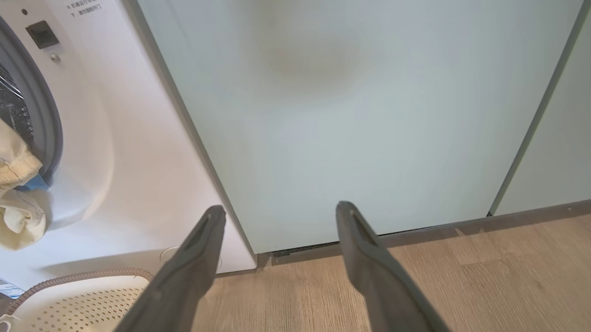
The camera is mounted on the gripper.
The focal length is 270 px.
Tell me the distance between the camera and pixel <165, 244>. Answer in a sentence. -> Pixel <165, 244> appears at a camera distance of 0.446 metres.
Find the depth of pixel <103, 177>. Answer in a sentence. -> In this image, the depth of pixel <103, 177> is roughly 0.351 metres.
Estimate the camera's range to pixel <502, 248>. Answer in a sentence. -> By my estimate, pixel <502, 248> is 0.522 metres from the camera.
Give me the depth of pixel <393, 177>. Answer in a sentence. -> By my estimate, pixel <393, 177> is 0.390 metres from the camera.
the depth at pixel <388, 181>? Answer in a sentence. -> In camera coordinates, pixel <388, 181> has a depth of 0.393 metres.
